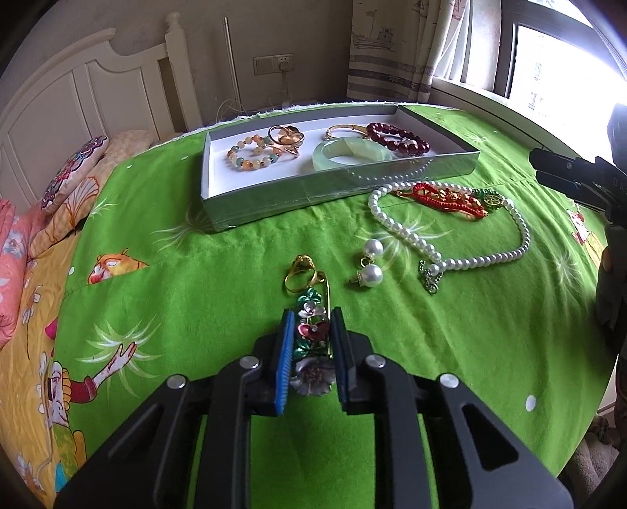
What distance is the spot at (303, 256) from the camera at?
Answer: Somewhere near 15.4 cm.
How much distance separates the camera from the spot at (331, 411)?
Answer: About 9.9 cm.
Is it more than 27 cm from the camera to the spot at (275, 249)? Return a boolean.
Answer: false
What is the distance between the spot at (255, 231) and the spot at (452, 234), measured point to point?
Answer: It's about 15.4 cm.
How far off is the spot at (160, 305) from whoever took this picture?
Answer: Maybe 13.7 cm.
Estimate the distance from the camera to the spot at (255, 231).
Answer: The spot at (255, 231) sits about 17.8 cm away.
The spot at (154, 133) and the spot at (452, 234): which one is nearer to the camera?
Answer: The spot at (452, 234) is nearer the lens.
